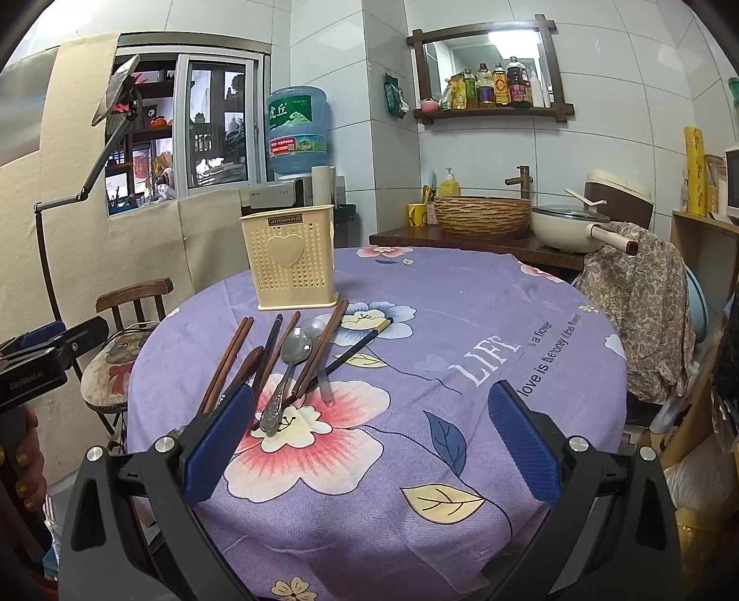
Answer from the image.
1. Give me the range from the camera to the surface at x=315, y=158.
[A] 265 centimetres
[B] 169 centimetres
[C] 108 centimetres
C
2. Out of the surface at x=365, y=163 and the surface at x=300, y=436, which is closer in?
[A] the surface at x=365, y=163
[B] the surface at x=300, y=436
B
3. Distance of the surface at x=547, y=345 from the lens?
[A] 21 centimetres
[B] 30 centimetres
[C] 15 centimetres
B
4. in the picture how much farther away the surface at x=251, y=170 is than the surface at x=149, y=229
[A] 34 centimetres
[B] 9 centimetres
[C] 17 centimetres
A
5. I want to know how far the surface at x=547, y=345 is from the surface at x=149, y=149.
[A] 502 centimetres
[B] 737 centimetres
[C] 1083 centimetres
A
